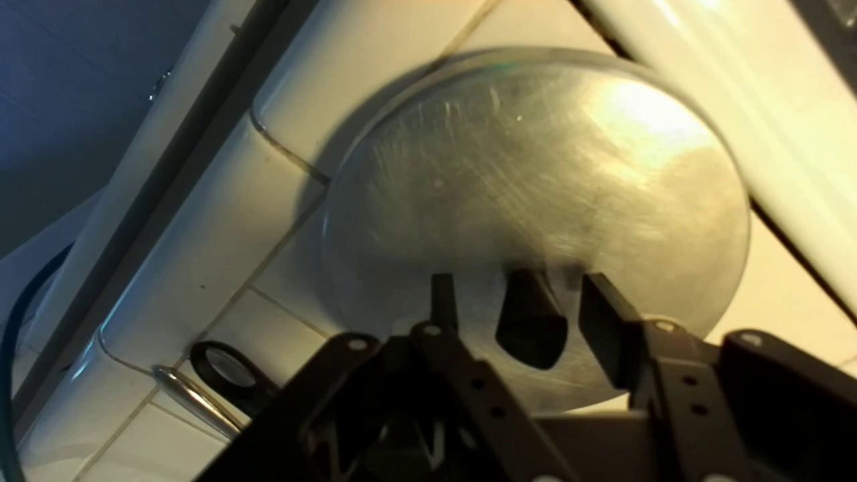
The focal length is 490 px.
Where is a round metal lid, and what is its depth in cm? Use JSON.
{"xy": [539, 159], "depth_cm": 15.0}
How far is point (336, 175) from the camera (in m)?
0.163
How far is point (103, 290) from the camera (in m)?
0.305
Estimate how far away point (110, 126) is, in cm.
116.3
